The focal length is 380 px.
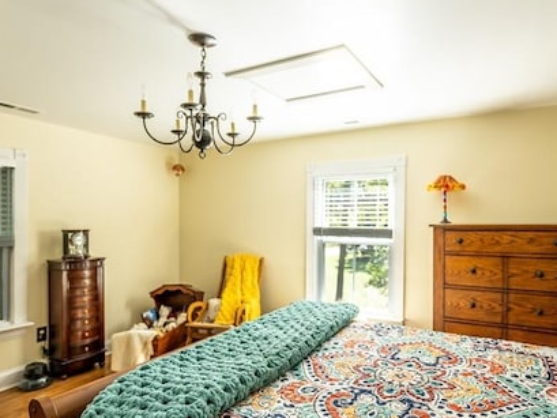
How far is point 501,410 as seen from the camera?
1.30m

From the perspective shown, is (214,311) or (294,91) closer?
(294,91)

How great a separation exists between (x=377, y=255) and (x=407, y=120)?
4.30 feet

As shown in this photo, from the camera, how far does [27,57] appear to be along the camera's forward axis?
2.36 metres

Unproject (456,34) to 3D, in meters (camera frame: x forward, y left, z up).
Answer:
(1.96, -0.91, 0.88)

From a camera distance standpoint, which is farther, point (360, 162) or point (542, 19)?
point (360, 162)

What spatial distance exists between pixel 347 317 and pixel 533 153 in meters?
2.09

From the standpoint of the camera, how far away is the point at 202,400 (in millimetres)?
1256

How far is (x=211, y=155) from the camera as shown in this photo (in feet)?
15.7

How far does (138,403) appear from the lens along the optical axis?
50.5 inches

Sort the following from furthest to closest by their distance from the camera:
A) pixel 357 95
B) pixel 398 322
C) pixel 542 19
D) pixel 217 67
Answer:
pixel 398 322, pixel 357 95, pixel 217 67, pixel 542 19

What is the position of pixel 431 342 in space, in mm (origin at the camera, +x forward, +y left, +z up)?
(2074, -860, -753)

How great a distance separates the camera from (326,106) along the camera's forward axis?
10.2 feet

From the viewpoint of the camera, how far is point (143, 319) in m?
4.14

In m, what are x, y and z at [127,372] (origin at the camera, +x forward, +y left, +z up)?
(1.58, 0.62, -0.68)

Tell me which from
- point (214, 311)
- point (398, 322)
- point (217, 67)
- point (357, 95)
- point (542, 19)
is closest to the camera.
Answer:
point (542, 19)

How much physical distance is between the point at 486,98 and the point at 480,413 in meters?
2.39

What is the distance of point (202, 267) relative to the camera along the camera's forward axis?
4.82 metres

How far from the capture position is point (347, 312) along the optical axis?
2.48m

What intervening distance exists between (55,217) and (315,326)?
2921mm

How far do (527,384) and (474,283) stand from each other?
1266mm

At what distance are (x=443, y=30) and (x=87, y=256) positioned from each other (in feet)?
11.5
